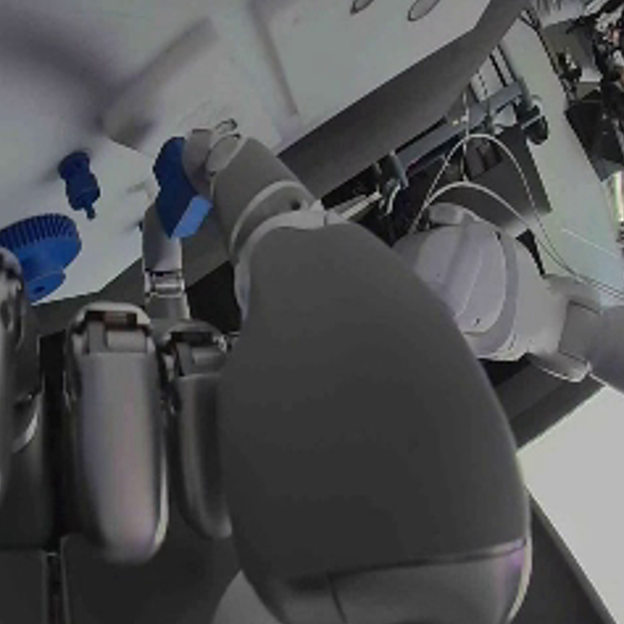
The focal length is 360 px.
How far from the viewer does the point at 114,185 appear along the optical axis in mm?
154

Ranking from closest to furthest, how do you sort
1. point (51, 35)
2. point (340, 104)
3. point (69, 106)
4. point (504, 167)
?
1. point (51, 35)
2. point (69, 106)
3. point (340, 104)
4. point (504, 167)

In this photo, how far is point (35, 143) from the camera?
90mm

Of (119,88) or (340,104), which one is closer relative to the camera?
(119,88)

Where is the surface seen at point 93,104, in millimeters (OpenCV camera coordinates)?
(-72, -57, 96)

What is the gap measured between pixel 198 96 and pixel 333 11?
6.0 centimetres

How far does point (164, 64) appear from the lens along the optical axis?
0.329 feet

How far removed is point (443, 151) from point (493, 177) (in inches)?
9.09

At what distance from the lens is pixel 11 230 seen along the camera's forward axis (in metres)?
0.117

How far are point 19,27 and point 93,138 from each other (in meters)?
0.063

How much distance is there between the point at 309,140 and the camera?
300 mm

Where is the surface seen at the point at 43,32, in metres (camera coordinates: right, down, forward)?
(-0.064, -0.055, 0.059)

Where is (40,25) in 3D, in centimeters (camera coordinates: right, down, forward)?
(-6.2, -5.5, 5.6)

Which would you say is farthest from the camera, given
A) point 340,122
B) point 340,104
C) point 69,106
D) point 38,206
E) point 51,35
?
point 340,122

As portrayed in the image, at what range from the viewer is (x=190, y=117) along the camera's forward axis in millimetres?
131

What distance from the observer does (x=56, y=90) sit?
79 mm

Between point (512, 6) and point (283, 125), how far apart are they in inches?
9.41

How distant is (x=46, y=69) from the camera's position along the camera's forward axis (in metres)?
0.069

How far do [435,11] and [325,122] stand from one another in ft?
0.424

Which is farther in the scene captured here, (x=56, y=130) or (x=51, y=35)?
(x=56, y=130)

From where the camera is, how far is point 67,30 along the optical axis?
6.4 cm

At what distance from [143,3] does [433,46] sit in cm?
22.0

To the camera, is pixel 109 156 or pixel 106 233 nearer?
pixel 109 156
